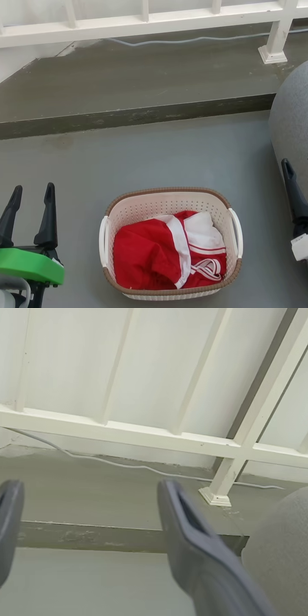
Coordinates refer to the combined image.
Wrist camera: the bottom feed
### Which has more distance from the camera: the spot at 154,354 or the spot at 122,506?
The spot at 154,354

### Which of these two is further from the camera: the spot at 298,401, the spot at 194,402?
The spot at 298,401

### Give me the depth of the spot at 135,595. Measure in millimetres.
715 mm

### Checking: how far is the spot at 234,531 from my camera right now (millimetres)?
932 mm

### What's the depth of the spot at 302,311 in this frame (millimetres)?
851 mm

